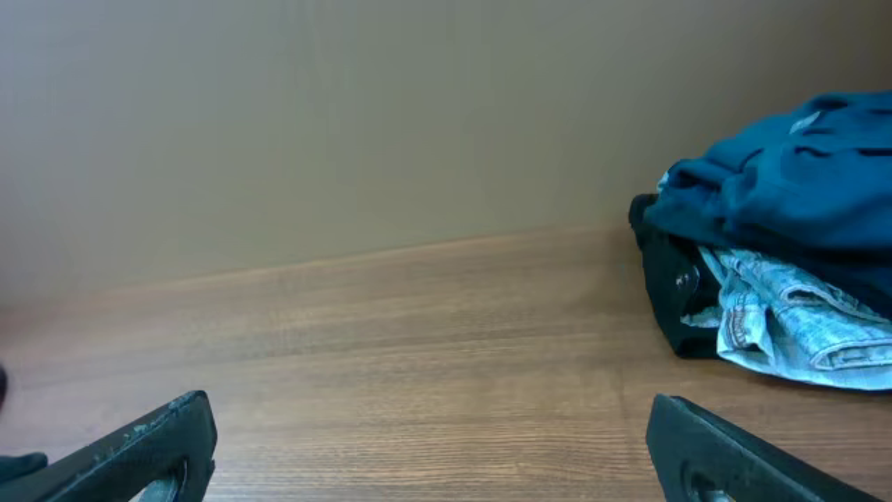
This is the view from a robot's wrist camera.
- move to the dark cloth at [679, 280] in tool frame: Right: 8 inches, down: 4 inches, forward: 10 inches
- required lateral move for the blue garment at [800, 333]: Right
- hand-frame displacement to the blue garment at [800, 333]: Right: 9 inches, down: 4 inches, forward: 7 inches
